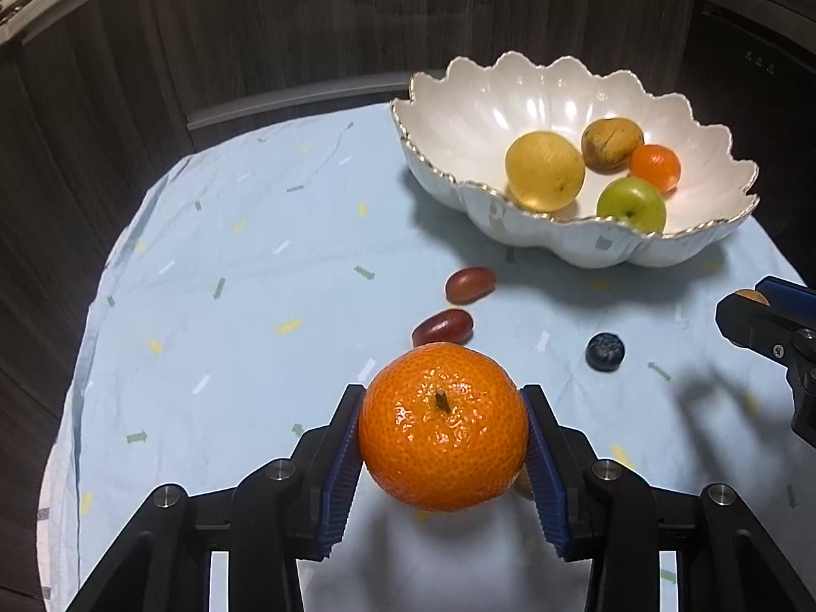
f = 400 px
Measured point to point, the mandarin at 441,424 and the yellow fruit at 543,162 are 20.0 cm apart.
The width of the mandarin at 441,424 is 4.3 cm.
The scene depth at the mandarin at 441,424 is 8.9 cm.
Of the brown fruit at 471,283 and the white scalloped bowl, the one in front from the camera's view is the brown fruit.
The yellow fruit at 543,162 has a depth from the camera of 24.1 cm.
